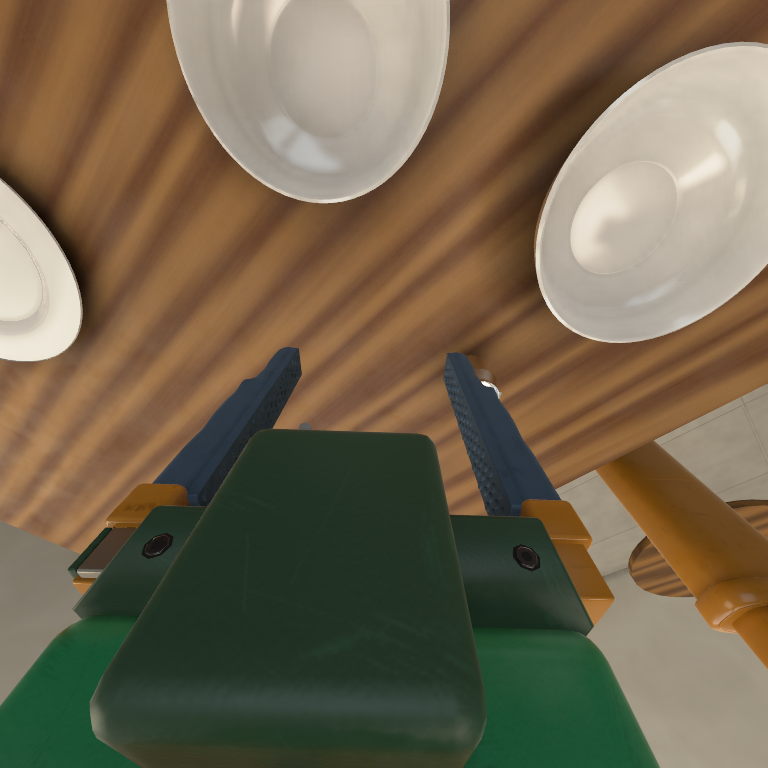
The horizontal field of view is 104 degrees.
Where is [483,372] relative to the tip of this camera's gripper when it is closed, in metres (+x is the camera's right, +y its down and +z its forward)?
(0.090, 0.002, 0.083)

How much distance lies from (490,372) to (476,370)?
0.043 ft

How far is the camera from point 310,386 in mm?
312

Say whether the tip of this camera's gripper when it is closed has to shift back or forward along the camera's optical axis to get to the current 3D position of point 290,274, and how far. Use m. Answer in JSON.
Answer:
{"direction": "forward", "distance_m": 0.088}

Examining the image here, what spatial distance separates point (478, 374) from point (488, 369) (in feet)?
0.052

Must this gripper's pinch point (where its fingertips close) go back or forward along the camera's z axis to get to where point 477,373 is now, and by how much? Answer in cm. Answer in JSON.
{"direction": "forward", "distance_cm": 8.2}

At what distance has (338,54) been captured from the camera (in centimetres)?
18.4

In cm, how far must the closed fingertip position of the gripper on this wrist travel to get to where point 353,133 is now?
16.2

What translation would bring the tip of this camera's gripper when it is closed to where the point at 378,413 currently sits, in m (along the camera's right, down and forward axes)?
(0.000, 0.044, 0.159)

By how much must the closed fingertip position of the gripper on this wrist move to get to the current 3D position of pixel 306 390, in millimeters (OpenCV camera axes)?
(-75, 18, 146)

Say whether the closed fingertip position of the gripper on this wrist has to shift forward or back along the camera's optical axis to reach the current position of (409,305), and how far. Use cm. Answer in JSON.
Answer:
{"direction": "forward", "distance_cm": 9.9}

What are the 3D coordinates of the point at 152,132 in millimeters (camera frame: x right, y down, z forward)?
(-163, -177, 210)

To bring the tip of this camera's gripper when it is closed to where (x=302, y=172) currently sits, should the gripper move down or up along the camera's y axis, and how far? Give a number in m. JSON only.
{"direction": "up", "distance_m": 0.134}

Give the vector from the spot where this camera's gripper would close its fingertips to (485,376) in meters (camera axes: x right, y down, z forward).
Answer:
(0.090, 0.005, 0.080)

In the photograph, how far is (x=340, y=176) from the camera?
20.6 cm

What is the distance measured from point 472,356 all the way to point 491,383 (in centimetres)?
4.1

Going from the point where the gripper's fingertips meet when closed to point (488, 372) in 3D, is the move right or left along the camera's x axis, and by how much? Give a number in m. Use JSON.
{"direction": "right", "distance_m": 0.095}

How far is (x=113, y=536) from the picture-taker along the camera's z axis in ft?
0.212

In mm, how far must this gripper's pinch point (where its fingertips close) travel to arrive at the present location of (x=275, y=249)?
151

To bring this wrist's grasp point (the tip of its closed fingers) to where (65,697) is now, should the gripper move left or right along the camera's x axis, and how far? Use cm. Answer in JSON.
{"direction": "left", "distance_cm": 3.3}
